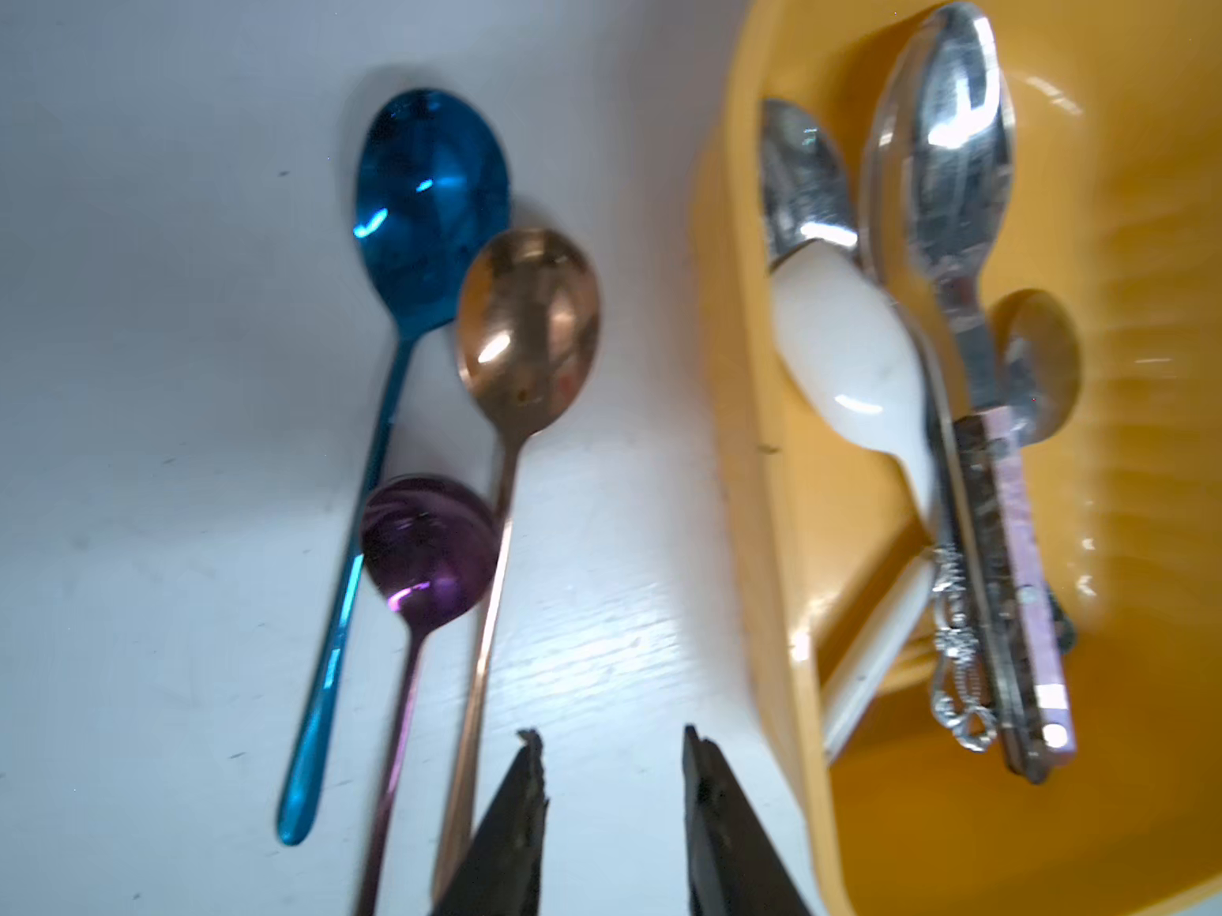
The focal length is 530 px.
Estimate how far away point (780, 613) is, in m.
0.118
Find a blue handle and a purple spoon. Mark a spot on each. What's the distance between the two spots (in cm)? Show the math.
Blue handle: pixel (305, 775), depth ~ 16.7 cm
Purple spoon: pixel (426, 524), depth ~ 13.9 cm
Gap in the image plane ~ 9.1 cm
Depth gap = 16.7 - 13.9 = 2.8 cm
Distance = sqrt(gap in the image plane**2 + depth gap**2) = sqrt(9.1**2 + 2.8**2) = 9.5 cm
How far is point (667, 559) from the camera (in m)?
0.177
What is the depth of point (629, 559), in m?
0.175
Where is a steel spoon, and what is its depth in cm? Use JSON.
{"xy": [431, 185], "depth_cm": 12.9}
